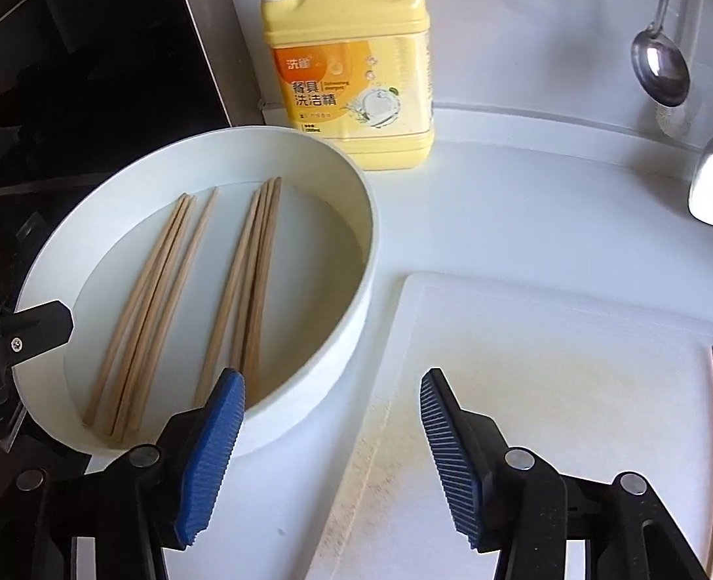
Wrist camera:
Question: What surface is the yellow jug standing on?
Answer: A white countertop.

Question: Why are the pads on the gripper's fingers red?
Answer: The pads on the gripper's fingers are blue, not red.

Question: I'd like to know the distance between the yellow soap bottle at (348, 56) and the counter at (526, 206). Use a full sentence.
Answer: From the yellow soap bottle at (348, 56) to the counter at (526, 206) it is 20.1cm.

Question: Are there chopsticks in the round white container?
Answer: Yes, there are.

